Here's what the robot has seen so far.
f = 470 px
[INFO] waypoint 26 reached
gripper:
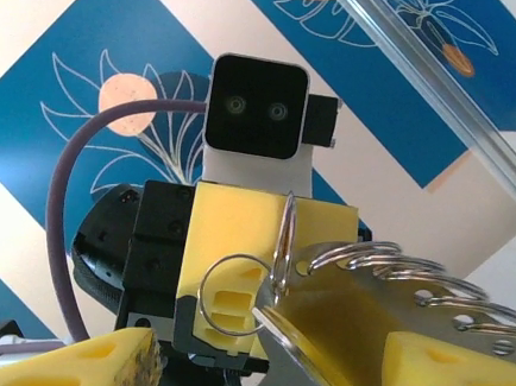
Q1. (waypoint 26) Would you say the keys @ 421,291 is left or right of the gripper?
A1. right

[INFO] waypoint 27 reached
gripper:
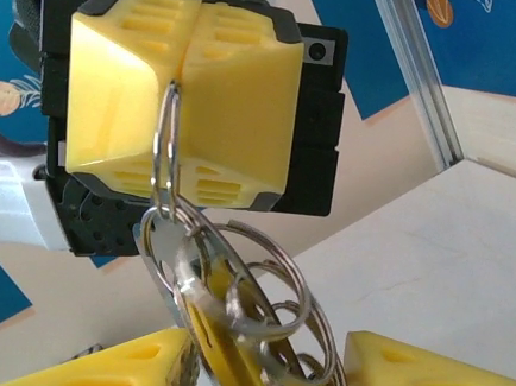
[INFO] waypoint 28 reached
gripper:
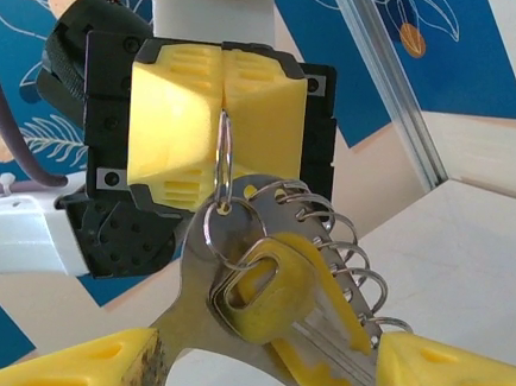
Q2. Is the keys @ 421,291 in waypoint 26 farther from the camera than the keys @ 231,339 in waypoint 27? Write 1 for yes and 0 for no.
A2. 1

